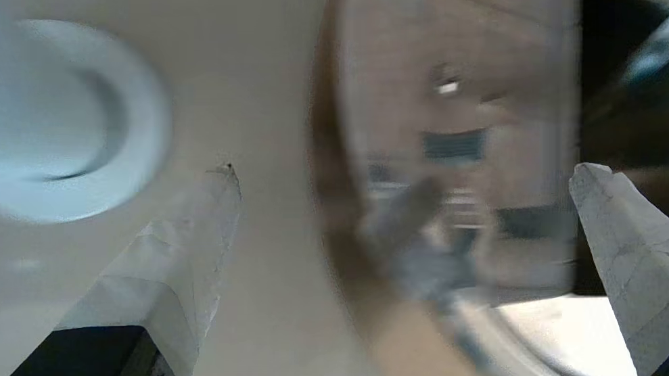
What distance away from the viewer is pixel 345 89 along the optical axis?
0.161 meters

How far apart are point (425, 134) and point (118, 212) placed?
109 mm

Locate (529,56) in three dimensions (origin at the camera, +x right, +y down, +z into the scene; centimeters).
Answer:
(8.0, -5.4, 17.5)

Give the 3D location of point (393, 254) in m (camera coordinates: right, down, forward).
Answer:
(0.022, 0.025, 0.160)

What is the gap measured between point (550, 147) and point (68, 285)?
0.615 ft

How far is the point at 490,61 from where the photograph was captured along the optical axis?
0.172 meters

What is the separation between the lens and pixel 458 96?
16.8 centimetres

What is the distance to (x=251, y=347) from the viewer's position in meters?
0.158

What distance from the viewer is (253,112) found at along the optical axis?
0.155m

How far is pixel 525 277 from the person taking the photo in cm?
16.6

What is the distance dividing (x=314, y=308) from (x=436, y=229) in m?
0.054

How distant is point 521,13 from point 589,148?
2.56 inches

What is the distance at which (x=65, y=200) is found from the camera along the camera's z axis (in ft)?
0.479

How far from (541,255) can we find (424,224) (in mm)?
51

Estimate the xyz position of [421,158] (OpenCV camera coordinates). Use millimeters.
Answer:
(33, -11, 164)

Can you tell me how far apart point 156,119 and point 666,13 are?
8.91 inches

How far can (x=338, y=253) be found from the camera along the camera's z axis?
0.515 feet

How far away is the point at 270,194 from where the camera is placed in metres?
0.155
